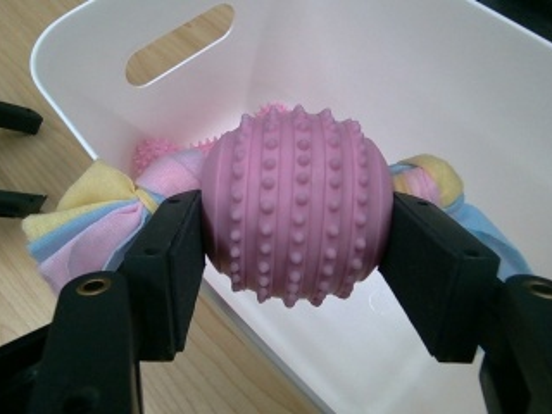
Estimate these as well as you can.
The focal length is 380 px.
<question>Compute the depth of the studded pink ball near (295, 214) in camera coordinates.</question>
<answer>88 mm</answer>
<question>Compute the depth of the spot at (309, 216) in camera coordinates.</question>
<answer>89 mm</answer>
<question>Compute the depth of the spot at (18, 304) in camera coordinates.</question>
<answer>254 mm</answer>
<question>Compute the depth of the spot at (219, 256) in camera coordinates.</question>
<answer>100 mm</answer>
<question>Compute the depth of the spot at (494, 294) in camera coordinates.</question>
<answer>73 mm</answer>
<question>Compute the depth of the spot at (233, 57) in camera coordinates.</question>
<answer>269 mm</answer>
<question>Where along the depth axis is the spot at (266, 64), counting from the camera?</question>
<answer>291 mm</answer>
